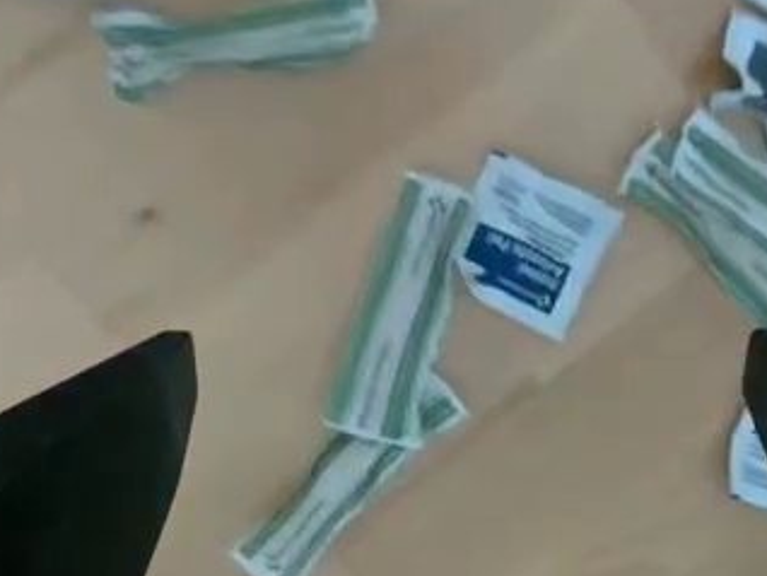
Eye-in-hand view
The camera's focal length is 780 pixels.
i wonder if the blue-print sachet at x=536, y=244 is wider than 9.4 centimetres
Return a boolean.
false
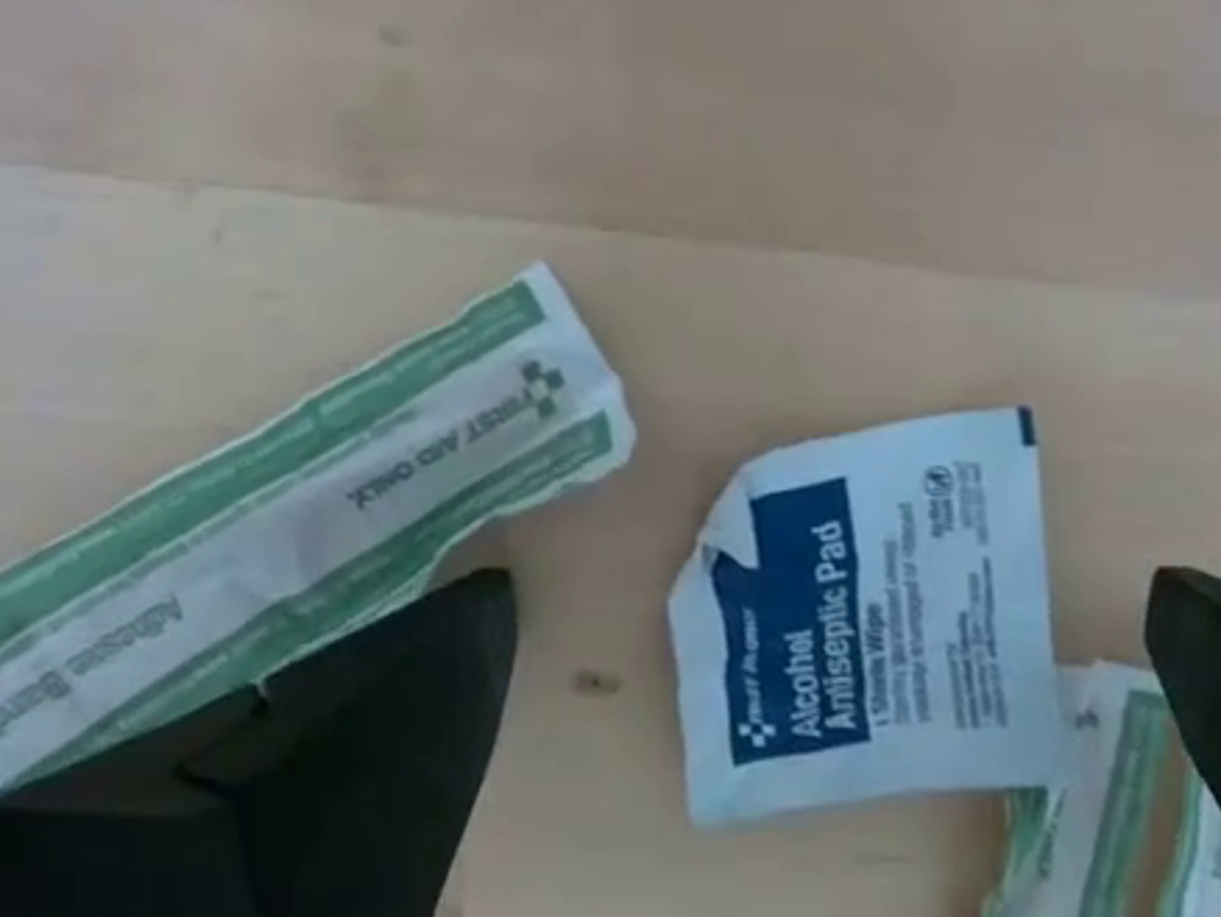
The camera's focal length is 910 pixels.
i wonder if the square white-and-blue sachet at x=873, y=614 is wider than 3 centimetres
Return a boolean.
true
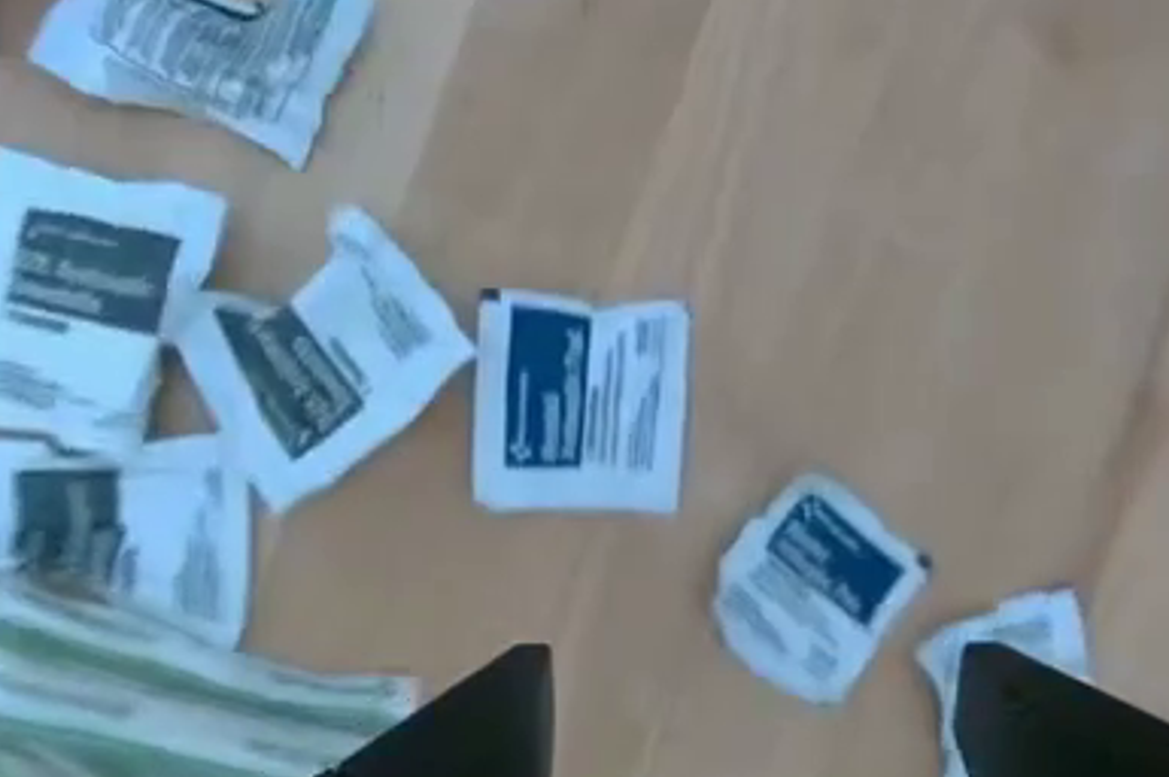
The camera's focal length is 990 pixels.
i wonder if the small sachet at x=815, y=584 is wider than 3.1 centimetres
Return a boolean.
true
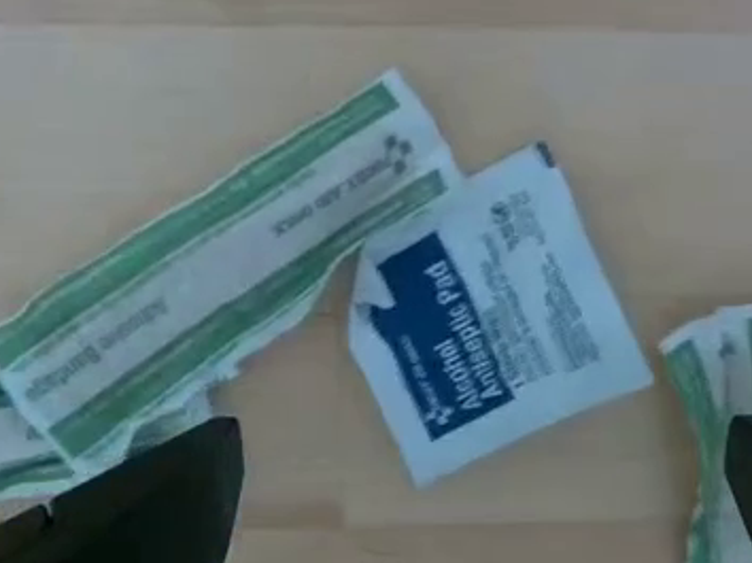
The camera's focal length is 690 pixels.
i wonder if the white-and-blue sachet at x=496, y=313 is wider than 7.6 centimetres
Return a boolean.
false
